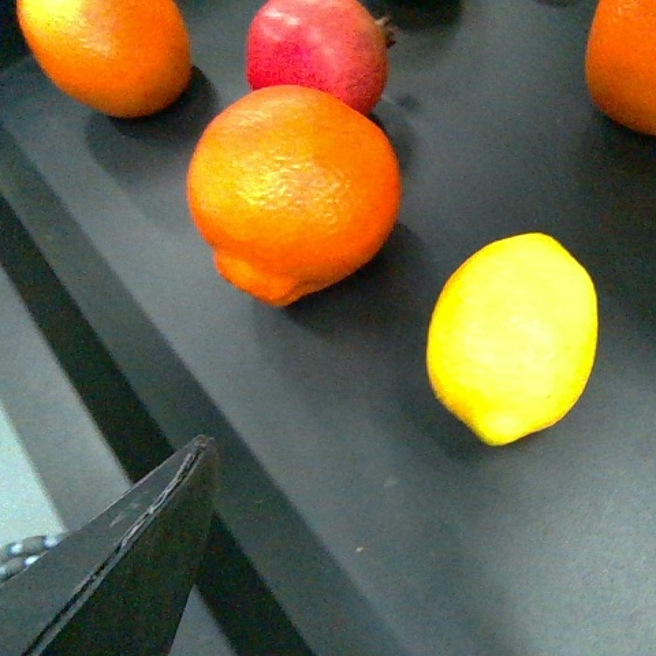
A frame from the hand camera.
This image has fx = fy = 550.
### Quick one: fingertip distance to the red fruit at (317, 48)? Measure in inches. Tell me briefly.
Estimated at 10.3 in.

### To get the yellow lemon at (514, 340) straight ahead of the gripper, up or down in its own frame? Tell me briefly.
You'd move down.

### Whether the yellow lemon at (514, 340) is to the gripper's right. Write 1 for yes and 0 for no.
1

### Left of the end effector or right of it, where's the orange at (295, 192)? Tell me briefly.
I'm going with left.

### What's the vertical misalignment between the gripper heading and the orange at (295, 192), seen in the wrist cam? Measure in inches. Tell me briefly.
I'd say 0.4 in up.

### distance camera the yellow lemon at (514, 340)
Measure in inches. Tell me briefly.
7.6 in or so.

